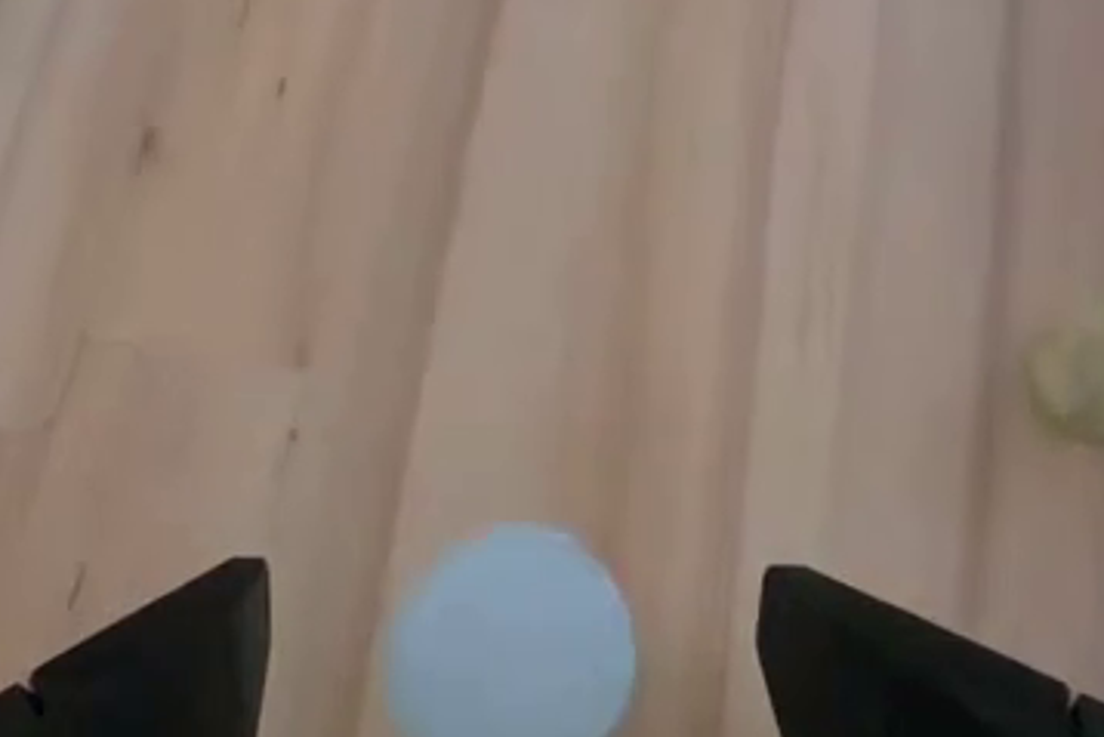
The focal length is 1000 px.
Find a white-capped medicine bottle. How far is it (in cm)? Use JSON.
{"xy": [510, 655], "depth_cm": 9.8}
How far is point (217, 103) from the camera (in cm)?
19.6
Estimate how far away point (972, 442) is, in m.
0.157
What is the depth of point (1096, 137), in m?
0.168
